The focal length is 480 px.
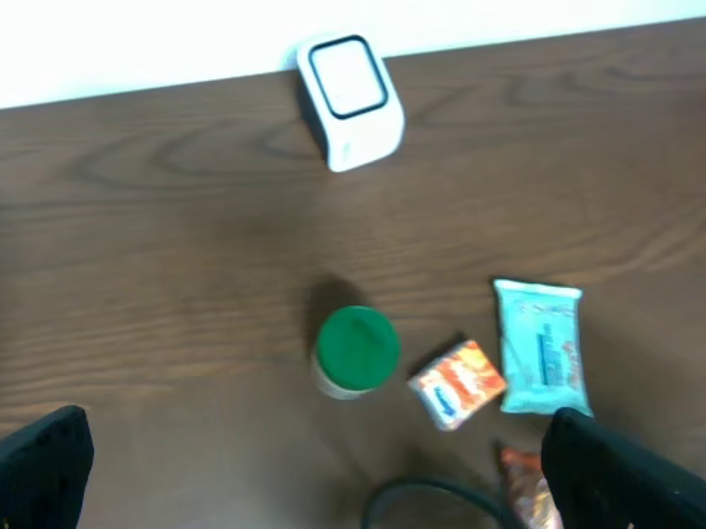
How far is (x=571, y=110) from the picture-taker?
25.31 inches

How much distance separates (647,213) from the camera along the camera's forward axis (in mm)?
596

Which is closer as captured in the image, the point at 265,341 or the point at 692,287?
the point at 265,341

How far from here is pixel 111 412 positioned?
408 millimetres

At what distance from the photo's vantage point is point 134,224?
48.0 cm

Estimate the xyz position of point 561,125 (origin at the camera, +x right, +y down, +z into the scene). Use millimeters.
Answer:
(263, -177, 629)

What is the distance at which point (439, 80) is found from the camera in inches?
24.68

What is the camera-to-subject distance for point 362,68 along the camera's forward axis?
1.667 ft

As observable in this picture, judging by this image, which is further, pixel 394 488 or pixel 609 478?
pixel 394 488

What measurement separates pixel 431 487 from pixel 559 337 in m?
0.19

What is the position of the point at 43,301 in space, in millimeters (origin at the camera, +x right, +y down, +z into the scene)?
(-298, 36, 434)

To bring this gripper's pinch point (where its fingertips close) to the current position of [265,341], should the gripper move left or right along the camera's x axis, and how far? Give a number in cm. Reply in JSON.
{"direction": "left", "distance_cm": 7.7}

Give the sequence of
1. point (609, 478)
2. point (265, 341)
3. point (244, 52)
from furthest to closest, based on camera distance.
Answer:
point (244, 52)
point (265, 341)
point (609, 478)

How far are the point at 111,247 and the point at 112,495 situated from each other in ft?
0.76

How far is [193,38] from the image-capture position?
512 mm

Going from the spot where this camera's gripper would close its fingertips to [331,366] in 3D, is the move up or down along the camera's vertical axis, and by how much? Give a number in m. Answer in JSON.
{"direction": "down", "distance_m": 0.047}

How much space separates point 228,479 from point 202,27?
458 millimetres

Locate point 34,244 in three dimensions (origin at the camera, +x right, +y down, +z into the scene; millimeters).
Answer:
(-321, -20, 453)

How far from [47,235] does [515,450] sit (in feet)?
1.65

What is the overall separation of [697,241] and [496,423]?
0.35 m

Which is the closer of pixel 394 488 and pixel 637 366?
pixel 394 488

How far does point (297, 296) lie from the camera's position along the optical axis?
48.0 cm

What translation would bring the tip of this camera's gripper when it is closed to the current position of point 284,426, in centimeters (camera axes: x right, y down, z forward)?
(-5.4, 11.4, 33.6)

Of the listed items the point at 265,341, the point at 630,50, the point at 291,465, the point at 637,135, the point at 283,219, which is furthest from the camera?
the point at 630,50

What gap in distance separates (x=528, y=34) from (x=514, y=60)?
0.05 metres

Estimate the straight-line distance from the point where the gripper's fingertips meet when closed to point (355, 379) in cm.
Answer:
29.0

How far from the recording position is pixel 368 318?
15.57 inches
